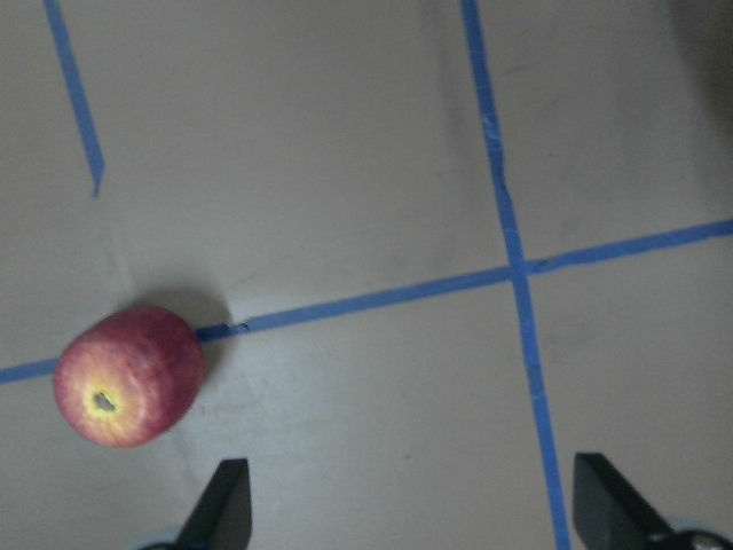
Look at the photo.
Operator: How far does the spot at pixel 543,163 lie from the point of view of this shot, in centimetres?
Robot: Maybe 32.4 centimetres.
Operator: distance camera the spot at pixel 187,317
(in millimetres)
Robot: About 345 millimetres.
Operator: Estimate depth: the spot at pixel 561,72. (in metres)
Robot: 0.315 metres from the camera.
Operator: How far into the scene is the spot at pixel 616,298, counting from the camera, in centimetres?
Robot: The depth is 33.7 centimetres.
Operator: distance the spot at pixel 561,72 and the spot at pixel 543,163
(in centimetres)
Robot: I'd say 5.3 centimetres.
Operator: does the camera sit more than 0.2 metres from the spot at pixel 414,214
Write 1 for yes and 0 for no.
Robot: 1
